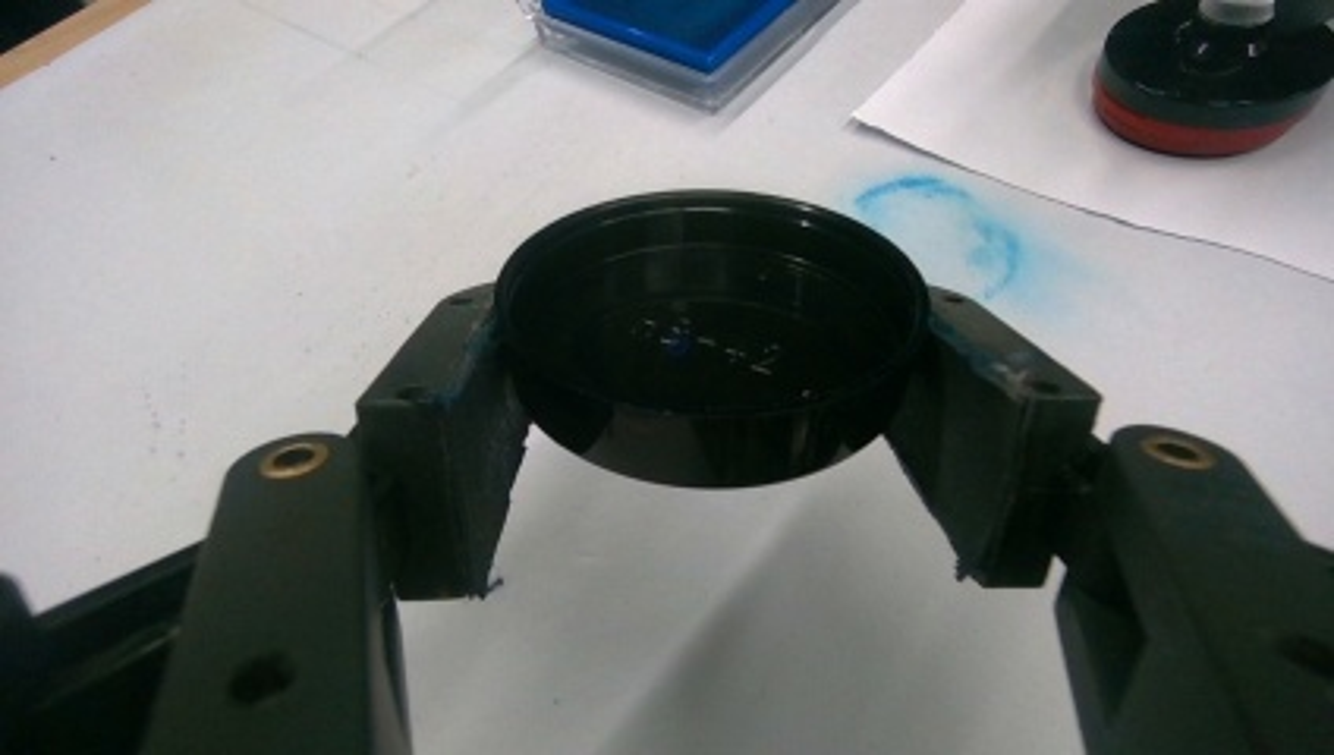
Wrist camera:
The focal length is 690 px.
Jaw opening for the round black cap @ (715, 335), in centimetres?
Around 4.8 centimetres.
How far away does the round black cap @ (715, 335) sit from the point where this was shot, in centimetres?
Around 9.5 centimetres.
